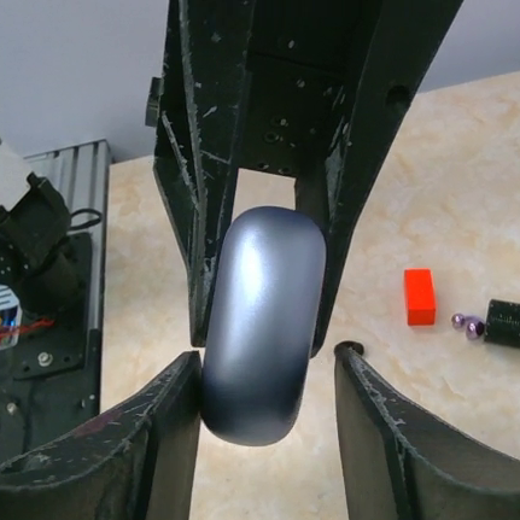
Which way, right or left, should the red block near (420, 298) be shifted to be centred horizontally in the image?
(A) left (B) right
A
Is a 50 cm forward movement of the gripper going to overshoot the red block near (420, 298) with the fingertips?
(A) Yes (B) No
A
